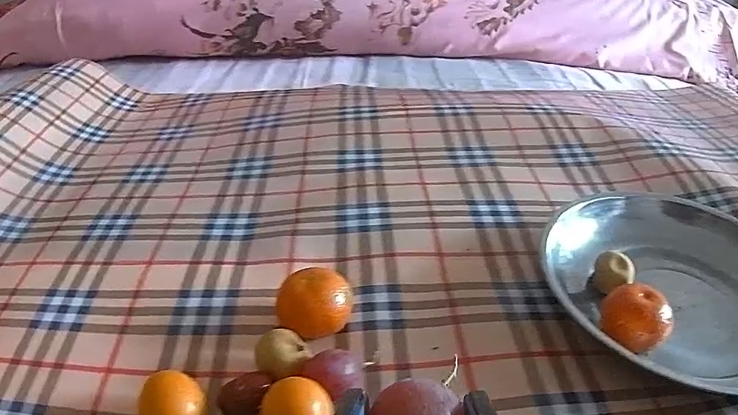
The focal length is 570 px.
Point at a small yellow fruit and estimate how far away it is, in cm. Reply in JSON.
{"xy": [282, 353], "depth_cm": 27.2}
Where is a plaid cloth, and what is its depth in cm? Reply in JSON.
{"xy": [92, 233], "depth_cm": 38.0}
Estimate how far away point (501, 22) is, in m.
0.848
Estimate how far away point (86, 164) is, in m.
0.481
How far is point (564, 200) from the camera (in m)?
0.452
